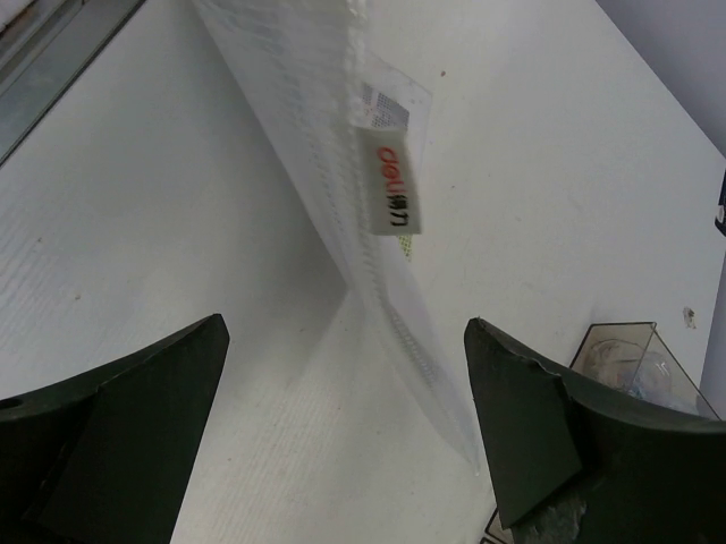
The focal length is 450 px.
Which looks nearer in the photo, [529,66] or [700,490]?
[700,490]

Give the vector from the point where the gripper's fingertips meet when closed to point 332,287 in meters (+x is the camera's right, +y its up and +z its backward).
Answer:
(-0.016, 0.010, -0.182)

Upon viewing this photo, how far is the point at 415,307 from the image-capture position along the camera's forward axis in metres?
0.362

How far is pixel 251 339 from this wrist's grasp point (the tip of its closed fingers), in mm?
167

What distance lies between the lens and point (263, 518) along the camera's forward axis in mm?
289

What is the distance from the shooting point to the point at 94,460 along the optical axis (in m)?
0.078

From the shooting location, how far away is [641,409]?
2.95 inches

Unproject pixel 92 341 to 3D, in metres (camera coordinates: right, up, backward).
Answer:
(-0.158, -0.037, -0.257)

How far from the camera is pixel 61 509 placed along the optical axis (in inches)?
2.78

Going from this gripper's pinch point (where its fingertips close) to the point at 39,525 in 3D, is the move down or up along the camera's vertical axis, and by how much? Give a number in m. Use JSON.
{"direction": "down", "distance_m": 0.022}

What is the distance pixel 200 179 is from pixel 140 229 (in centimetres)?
5.1

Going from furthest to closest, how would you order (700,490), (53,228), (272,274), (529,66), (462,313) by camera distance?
(529,66) → (462,313) → (272,274) → (53,228) → (700,490)

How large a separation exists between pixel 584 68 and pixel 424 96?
24.0 cm

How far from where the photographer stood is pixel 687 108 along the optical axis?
0.623 m

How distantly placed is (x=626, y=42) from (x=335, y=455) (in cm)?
59.4

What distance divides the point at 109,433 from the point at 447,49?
0.424 meters

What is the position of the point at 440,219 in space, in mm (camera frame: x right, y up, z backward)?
(67, 51, -385)

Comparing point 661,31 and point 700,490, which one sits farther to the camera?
point 661,31

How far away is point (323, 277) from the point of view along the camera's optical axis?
1.079 feet

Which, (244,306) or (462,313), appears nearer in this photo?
(244,306)

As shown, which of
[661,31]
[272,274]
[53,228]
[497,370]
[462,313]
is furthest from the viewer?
[661,31]

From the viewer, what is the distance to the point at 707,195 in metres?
0.601

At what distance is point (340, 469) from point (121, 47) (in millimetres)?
318

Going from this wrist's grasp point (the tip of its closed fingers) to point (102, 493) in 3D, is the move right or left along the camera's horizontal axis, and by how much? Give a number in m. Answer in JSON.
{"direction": "left", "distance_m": 0.041}

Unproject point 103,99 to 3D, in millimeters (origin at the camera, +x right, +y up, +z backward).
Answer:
(-160, 111, -272)

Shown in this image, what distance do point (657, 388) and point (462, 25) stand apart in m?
0.397

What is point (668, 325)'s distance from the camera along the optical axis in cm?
52.7
